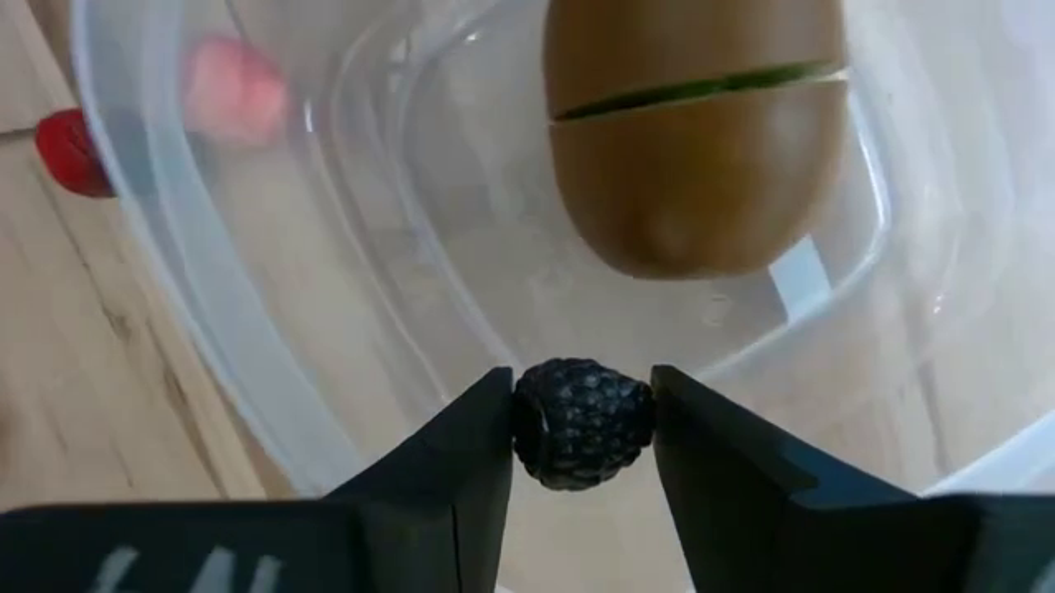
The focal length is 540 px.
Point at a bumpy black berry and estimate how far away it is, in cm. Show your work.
Pixel: (584, 409)
Edge pixels: (583, 359), (583, 488)
Apparent size = 488 - 359 = 129 px
Actual size: about 2.2 cm
Depth = focal length * actual size / apparent size = 540 * 2.2 / 129 = 9.2 cm
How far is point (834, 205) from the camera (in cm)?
13.2
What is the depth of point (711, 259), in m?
0.092
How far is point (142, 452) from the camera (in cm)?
14.5
